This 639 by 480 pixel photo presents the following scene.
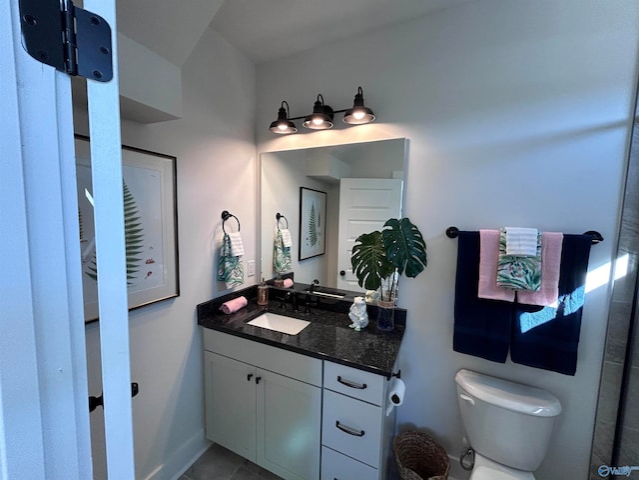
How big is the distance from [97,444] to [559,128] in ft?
8.58

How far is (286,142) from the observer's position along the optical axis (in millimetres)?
1978

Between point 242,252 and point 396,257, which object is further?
point 242,252

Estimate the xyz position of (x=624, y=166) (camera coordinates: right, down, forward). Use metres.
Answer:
(1.40, -0.34, 1.23)

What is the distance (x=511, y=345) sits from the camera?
1.39 m

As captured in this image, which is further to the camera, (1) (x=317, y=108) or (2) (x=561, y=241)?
(1) (x=317, y=108)

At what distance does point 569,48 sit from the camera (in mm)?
1273

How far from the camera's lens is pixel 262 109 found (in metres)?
2.03

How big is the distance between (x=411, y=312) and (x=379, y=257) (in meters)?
0.42

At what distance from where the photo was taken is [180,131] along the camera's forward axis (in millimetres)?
1496

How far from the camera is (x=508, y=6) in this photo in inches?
53.2

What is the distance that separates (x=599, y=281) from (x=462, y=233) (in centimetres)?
64

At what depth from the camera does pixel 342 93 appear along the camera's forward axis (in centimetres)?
176

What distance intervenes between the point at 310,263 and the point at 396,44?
1.50 meters

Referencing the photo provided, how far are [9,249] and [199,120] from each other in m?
1.50

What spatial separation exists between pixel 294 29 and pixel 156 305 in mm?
1802

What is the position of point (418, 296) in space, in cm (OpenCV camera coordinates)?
(61, 34, 164)

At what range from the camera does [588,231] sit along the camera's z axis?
128 cm

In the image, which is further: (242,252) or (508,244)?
(242,252)

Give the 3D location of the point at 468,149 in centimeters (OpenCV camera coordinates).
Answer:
(82, -50, 147)

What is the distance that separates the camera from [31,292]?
36 cm
